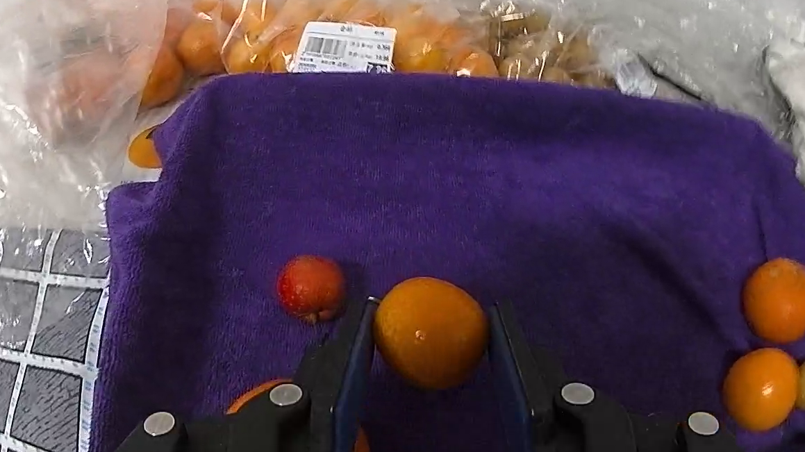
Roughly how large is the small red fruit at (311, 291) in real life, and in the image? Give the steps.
True size: about 2.3 cm
Edge pixels: (311, 255), (311, 323)
Size in the image = 323 - 255 = 68 px
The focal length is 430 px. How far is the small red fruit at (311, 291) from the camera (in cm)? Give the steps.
Distance from the camera = focal length * true size / size in the image = 430 * 2.3 / 68 = 14.5 cm
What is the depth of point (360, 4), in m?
0.238
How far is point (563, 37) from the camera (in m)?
0.237
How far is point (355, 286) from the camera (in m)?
0.154
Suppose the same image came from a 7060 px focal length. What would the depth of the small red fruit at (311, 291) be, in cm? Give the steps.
Distance from the camera = focal length * true size / size in the image = 7060 * 2.3 / 68 = 238.8 cm
